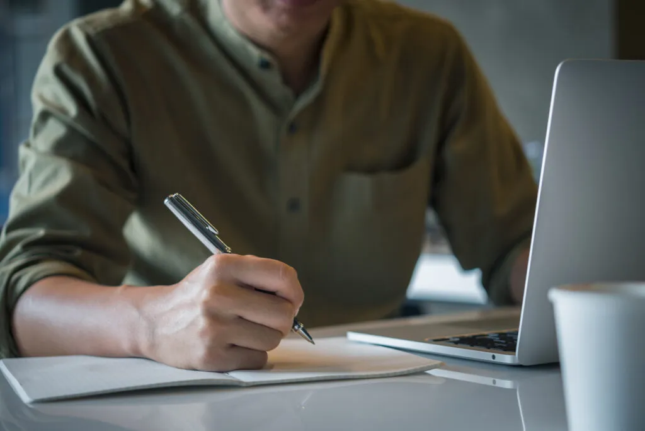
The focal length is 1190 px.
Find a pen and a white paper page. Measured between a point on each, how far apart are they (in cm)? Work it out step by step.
Pen: at (211, 239), depth ≈ 88.2 cm
White paper page: at (334, 362), depth ≈ 86.9 cm
Difference across the image ≈ 12.7 cm
Depth difference = 88.2 − 86.9 = 1.3 cm
Distance = √(difference across the image² + depth difference²) = √(12.7² + 1.3²) = 12.8 cm
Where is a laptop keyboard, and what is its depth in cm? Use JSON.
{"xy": [485, 341], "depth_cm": 92.8}
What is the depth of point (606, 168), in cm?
79.3
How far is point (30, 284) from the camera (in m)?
1.00
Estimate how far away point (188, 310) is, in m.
0.85
